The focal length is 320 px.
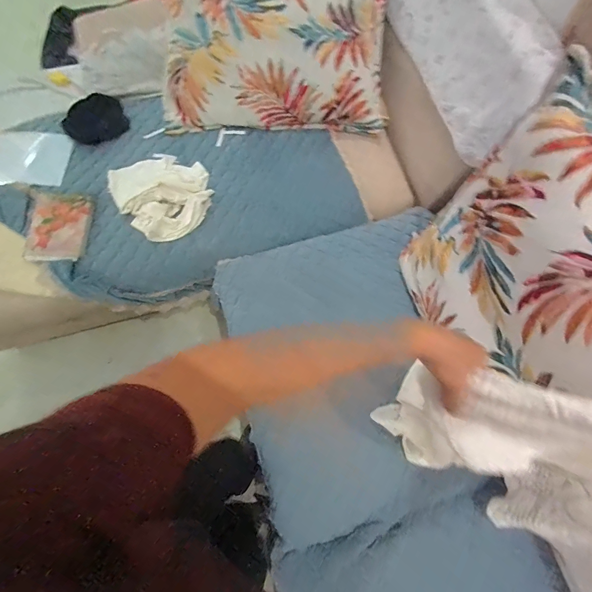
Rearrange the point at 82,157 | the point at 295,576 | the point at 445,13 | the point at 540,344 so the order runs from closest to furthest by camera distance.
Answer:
the point at 540,344 < the point at 295,576 < the point at 445,13 < the point at 82,157

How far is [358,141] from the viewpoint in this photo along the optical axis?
3.553ft

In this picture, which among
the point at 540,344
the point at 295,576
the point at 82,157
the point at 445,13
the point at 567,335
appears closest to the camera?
the point at 567,335

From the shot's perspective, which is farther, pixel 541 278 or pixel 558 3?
pixel 558 3

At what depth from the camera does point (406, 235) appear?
100.5cm

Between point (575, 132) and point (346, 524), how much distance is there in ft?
3.13

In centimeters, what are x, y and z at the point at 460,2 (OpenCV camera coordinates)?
(42.3, -75.2, 82.6)

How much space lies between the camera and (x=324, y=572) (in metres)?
0.78

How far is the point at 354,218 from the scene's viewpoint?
1055mm

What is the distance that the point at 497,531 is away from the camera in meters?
0.79

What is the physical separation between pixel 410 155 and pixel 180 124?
837 millimetres

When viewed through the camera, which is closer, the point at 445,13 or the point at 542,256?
the point at 542,256

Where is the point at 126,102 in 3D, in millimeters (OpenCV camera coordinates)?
(-584, -664, 1107)

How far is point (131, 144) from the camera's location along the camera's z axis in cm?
114.7

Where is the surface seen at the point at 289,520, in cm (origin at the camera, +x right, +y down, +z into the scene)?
(-1.7, 57.9, 82.9)

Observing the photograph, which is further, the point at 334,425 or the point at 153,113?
the point at 153,113

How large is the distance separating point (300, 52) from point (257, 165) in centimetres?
34.8

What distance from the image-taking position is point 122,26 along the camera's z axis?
1.11 m

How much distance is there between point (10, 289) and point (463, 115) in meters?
1.43

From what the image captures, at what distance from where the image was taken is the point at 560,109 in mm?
557

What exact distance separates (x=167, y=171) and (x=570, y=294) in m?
1.08

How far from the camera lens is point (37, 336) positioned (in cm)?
124.0

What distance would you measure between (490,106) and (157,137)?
1.05 metres
